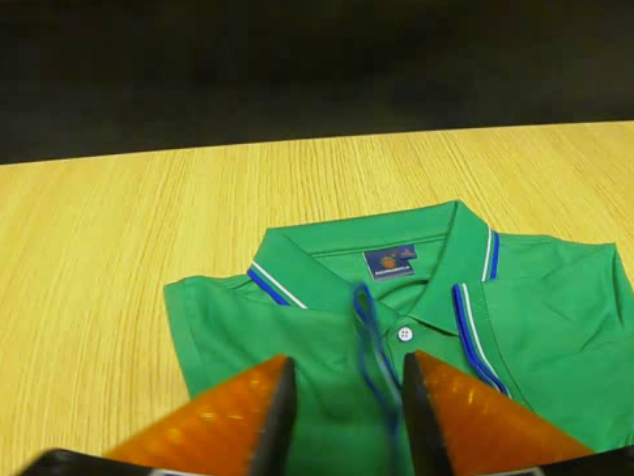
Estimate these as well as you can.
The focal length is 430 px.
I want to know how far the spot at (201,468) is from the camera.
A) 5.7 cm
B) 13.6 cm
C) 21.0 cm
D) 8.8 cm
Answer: D
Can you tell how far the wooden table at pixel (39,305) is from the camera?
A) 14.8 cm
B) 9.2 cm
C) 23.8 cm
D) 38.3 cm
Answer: C
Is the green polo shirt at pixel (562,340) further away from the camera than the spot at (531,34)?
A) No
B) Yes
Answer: A
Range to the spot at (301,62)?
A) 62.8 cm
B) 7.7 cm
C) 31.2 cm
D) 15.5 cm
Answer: C
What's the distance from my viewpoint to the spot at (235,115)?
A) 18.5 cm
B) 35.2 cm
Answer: B
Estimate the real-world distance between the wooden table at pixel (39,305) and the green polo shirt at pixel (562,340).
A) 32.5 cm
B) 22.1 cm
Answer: A
